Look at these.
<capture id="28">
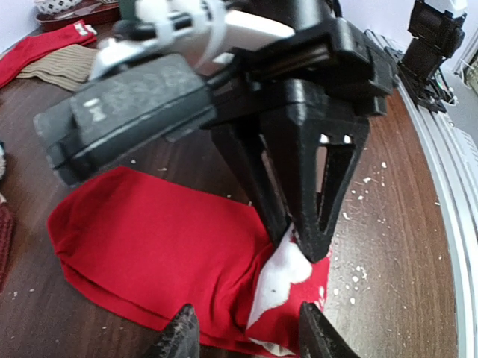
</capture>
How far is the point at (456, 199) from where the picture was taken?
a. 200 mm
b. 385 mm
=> a
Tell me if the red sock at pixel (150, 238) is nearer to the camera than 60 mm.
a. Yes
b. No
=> b
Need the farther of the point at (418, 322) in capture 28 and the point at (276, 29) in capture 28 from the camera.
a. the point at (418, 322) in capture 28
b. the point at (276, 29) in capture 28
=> a
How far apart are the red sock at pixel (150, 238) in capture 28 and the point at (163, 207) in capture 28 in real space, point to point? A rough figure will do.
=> 22 mm
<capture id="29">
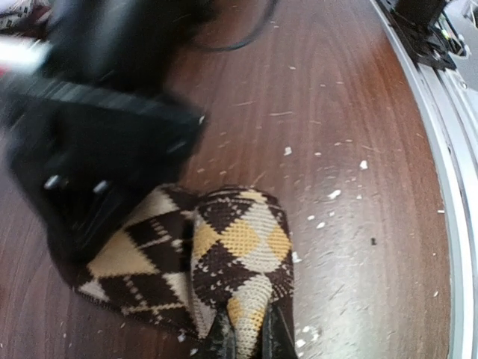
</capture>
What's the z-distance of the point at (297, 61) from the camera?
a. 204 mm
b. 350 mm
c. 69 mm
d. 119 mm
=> a
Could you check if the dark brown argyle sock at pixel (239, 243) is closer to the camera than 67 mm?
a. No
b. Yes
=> a
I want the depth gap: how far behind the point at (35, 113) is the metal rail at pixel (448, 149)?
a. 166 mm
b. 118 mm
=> b
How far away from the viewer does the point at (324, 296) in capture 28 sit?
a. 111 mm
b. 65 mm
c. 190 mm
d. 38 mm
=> a
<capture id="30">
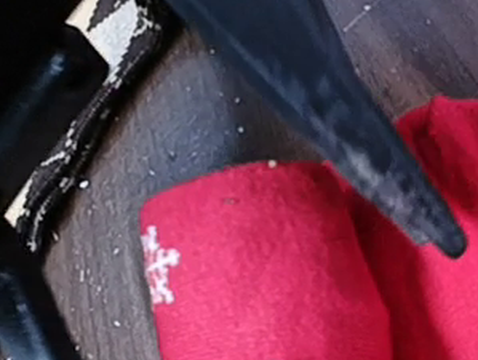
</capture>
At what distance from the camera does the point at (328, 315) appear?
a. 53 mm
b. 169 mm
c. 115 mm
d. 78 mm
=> d
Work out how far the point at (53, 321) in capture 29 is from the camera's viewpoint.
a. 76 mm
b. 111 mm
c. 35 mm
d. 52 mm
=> b
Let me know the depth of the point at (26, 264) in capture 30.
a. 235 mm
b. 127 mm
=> b
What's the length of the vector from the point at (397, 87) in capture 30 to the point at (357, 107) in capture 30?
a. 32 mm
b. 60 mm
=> b
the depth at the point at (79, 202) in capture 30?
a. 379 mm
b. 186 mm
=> b
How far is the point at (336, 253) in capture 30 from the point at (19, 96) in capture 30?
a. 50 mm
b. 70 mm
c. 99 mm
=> b
